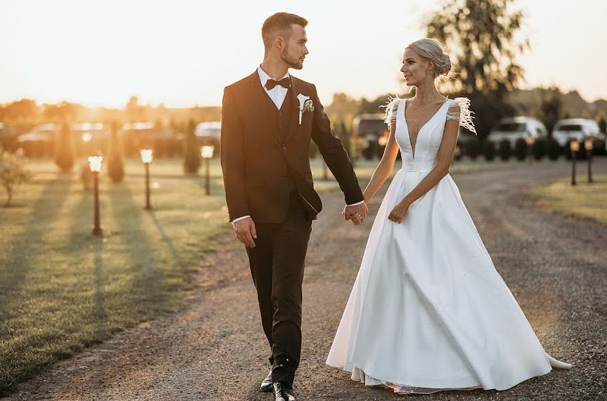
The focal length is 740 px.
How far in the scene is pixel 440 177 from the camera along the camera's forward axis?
465 cm

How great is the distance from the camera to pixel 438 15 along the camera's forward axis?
4233 cm

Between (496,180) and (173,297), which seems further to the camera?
(496,180)

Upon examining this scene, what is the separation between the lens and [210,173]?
91.8 feet

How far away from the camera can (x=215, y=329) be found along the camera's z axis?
614cm

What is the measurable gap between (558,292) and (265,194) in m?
4.11

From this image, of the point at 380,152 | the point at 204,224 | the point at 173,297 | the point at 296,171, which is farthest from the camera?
the point at 380,152

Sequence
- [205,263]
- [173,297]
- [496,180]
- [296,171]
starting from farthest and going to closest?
[496,180], [205,263], [173,297], [296,171]

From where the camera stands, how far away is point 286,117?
4229 mm

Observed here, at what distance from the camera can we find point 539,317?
620 centimetres

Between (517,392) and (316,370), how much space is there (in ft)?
4.26

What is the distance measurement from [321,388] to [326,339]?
1.16m

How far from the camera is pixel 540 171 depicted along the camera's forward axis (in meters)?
25.9

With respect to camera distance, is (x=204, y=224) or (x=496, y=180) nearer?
(x=204, y=224)

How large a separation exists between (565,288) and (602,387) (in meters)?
3.12

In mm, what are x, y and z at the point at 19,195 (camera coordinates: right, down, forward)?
(-7448, -128, 19311)

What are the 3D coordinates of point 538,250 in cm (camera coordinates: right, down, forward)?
(314, 67, 982)

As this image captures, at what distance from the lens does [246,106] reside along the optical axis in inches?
165

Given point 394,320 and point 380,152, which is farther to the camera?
point 380,152

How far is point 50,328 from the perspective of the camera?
6207 mm

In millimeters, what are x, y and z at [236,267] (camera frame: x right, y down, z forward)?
(-836, 840, 9223)

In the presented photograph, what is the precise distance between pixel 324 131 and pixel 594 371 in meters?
2.29

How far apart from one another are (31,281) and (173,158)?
3074cm
